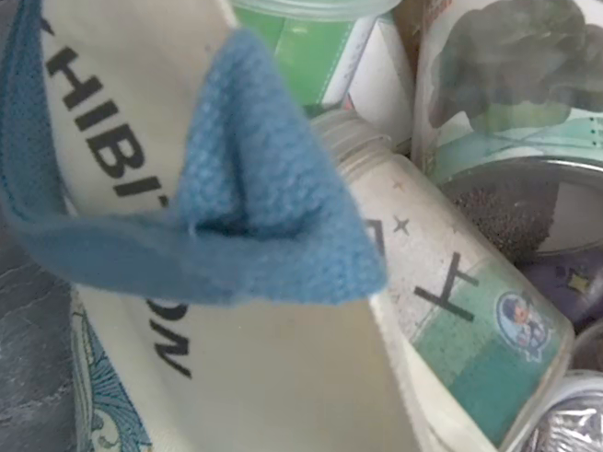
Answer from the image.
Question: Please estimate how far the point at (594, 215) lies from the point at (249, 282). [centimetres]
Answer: 15.0 centimetres

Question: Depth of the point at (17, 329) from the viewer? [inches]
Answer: 10.5 inches

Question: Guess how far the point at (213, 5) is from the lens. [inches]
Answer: 3.4 inches

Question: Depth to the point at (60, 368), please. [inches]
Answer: 10.5 inches

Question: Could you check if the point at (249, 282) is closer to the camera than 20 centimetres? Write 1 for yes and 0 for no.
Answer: 1

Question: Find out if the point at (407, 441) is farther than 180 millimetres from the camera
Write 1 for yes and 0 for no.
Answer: 0

